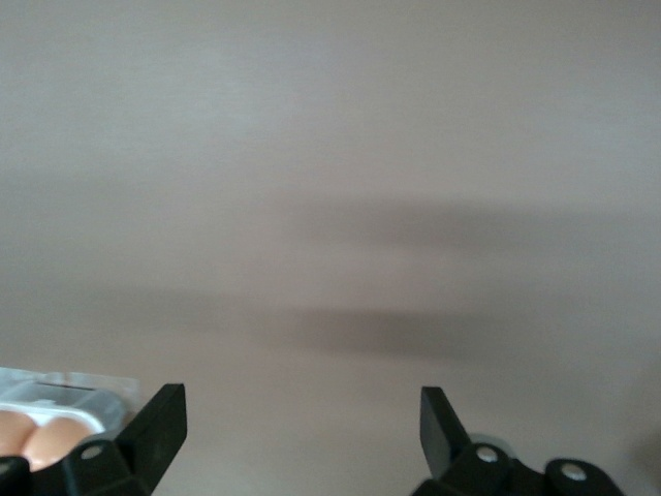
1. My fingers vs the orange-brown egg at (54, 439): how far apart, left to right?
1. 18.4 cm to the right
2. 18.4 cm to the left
2. 18.4 cm to the left
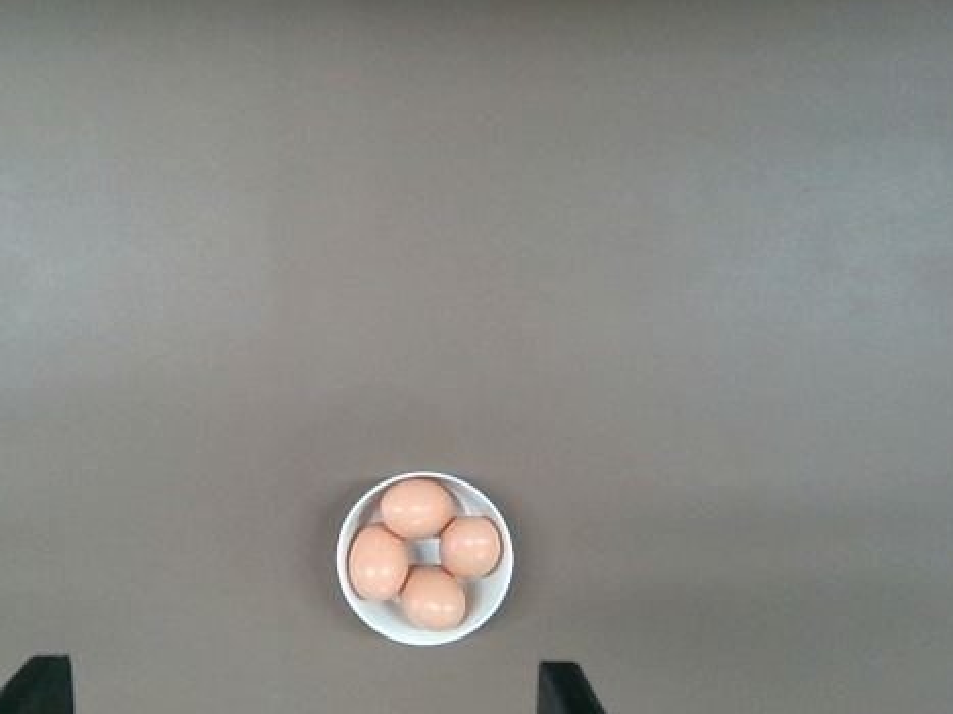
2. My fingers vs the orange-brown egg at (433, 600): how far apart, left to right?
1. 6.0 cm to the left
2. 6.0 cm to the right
2. 6.0 cm to the right
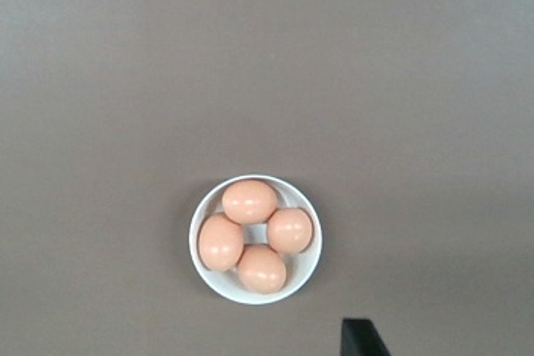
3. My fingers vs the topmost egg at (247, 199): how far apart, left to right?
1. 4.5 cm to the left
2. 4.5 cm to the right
2. 4.5 cm to the right
